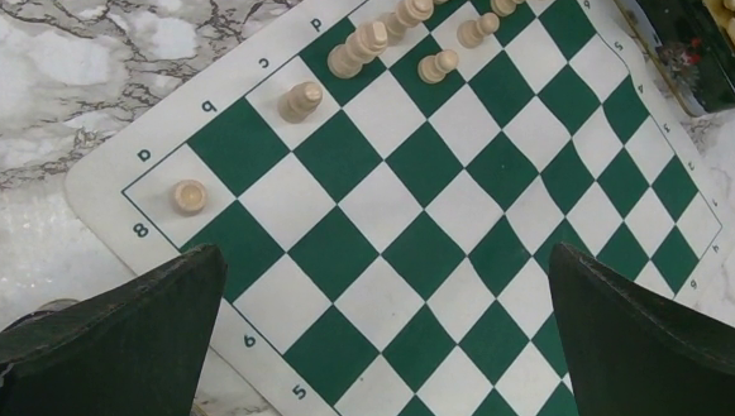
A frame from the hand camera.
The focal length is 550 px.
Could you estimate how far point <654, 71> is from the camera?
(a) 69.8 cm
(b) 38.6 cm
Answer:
(b) 38.6 cm
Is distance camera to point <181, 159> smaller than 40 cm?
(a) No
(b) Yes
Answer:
(b) Yes
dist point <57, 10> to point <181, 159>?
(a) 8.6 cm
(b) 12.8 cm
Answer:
(a) 8.6 cm
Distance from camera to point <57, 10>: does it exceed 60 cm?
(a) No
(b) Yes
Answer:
(a) No
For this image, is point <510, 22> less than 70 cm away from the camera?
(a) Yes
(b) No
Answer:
(a) Yes
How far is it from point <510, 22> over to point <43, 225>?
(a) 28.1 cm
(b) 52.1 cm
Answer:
(a) 28.1 cm
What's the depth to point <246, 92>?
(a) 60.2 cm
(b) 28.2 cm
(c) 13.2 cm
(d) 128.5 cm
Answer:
(b) 28.2 cm
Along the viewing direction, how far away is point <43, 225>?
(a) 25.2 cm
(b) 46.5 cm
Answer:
(a) 25.2 cm
